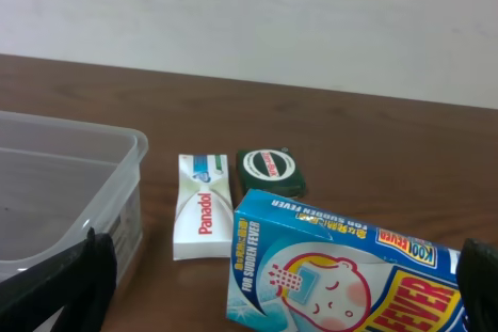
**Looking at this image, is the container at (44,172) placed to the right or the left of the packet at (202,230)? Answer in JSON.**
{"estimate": "left"}

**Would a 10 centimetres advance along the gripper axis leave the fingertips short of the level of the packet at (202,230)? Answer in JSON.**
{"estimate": true}

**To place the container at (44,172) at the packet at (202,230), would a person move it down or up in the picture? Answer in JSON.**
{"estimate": "down"}

